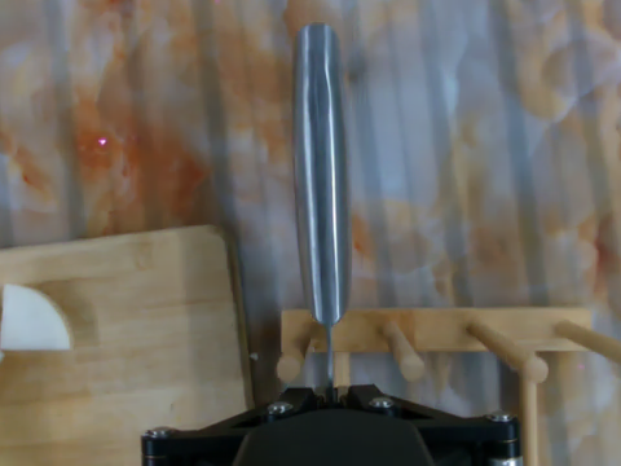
### Give me the direct distance from the rack near 436,339 to the spot at 556,427. Answer in inches.
3.3 inches

### i need the depth for the spot at 161,179
Answer in inches.
12.7 inches

### Based on this photo, what's the distance between the spot at 35,137 and the spot at 519,387? Answer in inches.
11.5 inches

### How much distance separates the camera from the spot at 5,155? Answer in inches.
12.9 inches

### I want to know how far the spot at 403,308 is from the camera. Answer in inches.
12.0 inches

